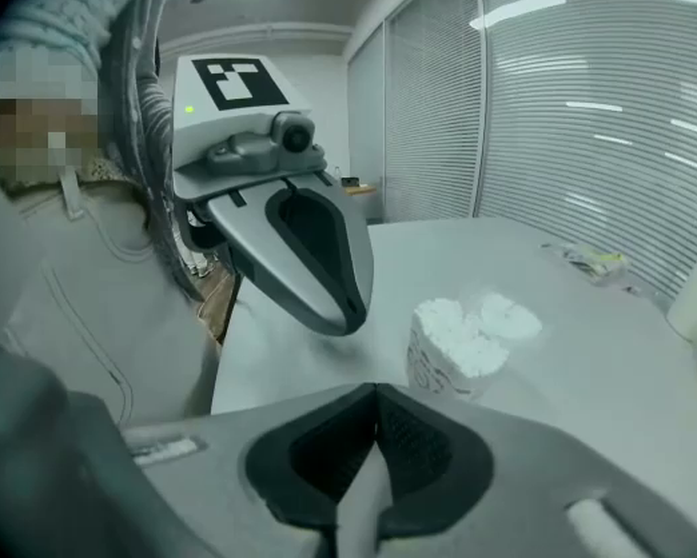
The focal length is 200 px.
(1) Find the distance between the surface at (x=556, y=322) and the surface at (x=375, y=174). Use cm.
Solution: 221.5
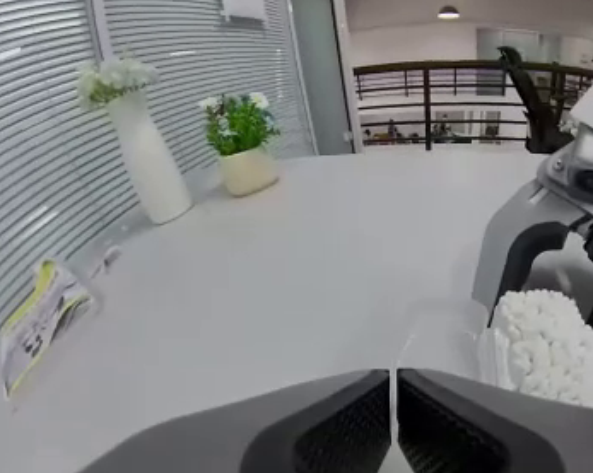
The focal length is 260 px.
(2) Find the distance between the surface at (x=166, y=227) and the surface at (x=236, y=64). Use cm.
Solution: 92.7
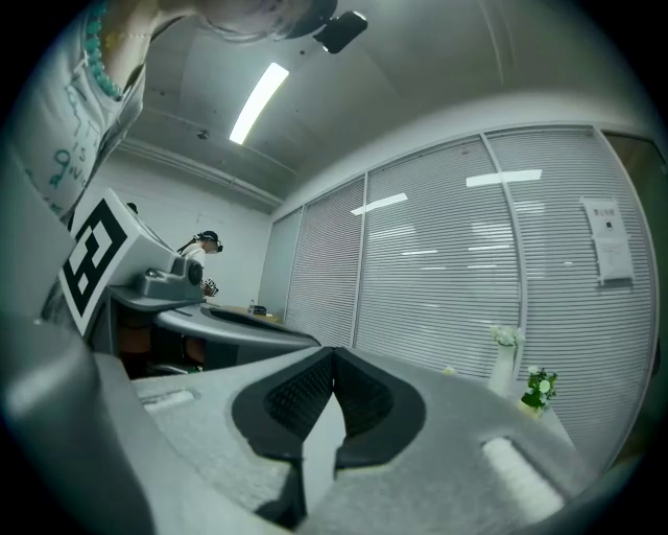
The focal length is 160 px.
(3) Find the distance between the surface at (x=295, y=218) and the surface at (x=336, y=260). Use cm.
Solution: 129.1
